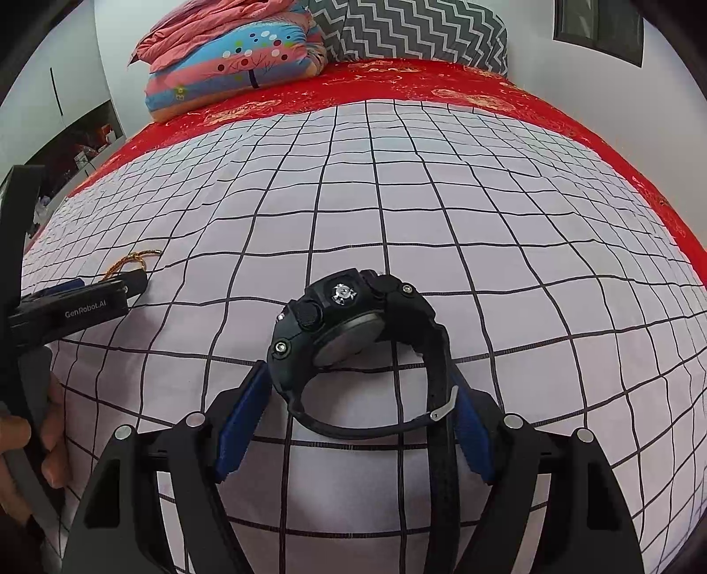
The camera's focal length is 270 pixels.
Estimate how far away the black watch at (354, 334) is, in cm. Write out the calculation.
True span ≈ 5.8 cm
Endpoints: (342, 271), (374, 437)
Apparent span = √((374 − 342)² + (437 − 271)²) = 169 px
Distance = focal length × true span / apparent span = 270 × 5.8 / 169 = 9.3 cm
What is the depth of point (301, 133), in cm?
30.8
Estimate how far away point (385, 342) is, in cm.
12.9
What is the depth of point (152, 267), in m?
0.175
